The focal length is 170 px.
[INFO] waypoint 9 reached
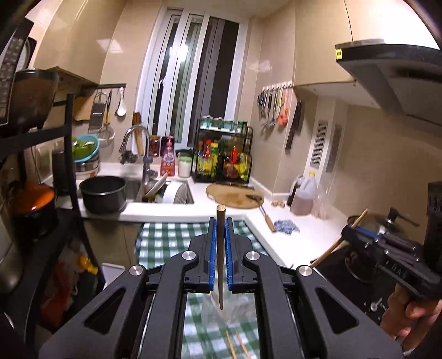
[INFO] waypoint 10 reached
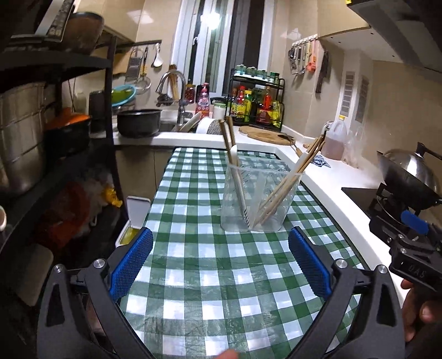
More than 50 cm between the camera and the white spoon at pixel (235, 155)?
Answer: no
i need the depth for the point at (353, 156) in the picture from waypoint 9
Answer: 77.4 cm
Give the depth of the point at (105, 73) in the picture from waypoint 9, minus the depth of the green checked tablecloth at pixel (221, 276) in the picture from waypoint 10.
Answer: 57.1 cm
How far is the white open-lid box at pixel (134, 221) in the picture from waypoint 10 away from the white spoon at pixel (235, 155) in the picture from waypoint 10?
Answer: 86.7 cm
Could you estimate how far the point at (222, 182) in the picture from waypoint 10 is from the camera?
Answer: 53.5 cm
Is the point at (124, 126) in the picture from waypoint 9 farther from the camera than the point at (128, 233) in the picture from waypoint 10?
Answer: yes
